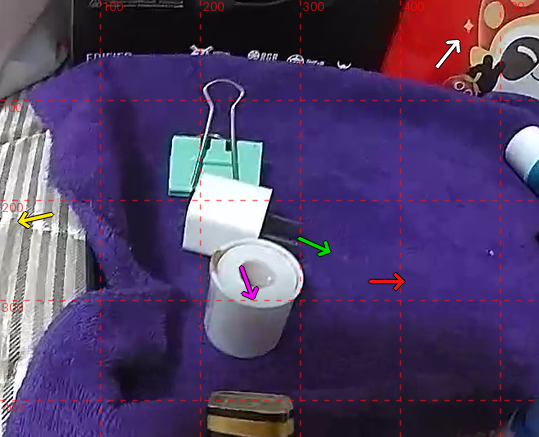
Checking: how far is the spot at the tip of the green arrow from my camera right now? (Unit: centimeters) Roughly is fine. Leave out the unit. 22
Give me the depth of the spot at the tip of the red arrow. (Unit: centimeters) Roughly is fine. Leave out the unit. 22
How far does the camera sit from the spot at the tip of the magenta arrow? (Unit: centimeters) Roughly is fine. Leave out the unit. 15
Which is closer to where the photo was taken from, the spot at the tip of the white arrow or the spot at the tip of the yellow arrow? spot at the tip of the yellow arrow
